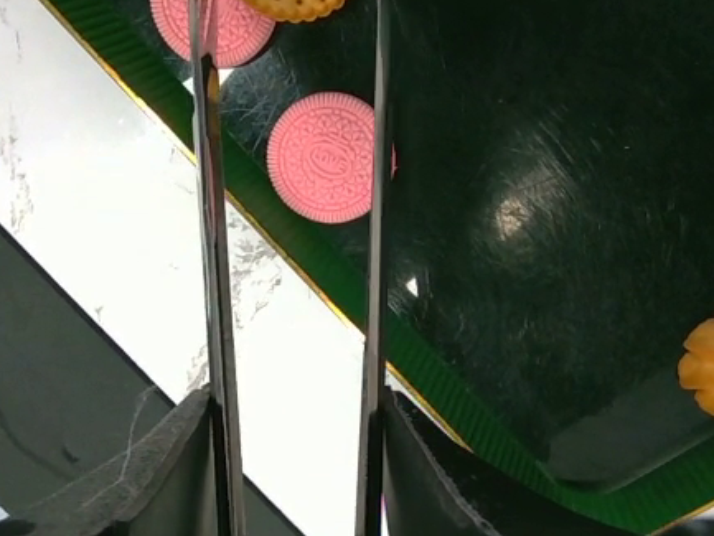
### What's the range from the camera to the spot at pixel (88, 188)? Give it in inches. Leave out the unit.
9.9

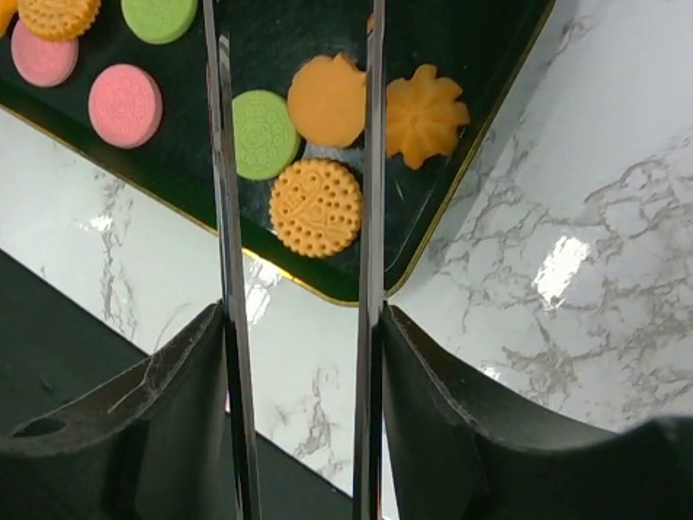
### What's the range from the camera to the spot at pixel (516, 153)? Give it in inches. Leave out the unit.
10.2

